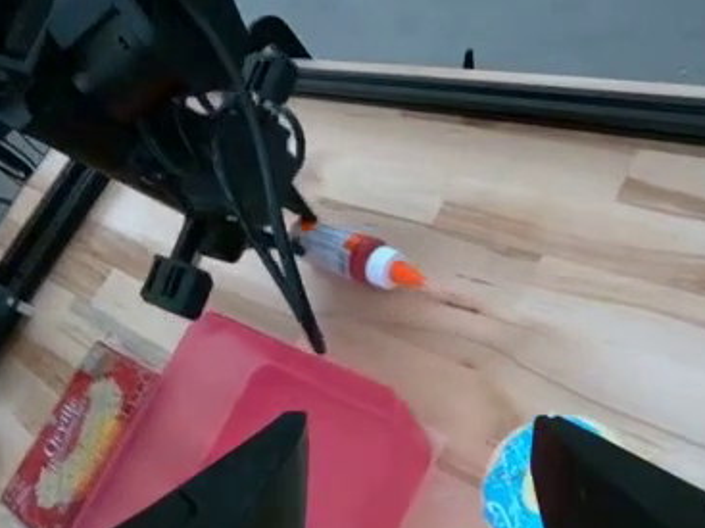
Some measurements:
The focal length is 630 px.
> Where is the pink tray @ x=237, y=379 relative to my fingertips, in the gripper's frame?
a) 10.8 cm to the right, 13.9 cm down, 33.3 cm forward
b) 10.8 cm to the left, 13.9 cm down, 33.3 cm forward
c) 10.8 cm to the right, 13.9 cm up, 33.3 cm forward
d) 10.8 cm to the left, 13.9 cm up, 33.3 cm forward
b
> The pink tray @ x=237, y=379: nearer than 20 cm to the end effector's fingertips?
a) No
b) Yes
a
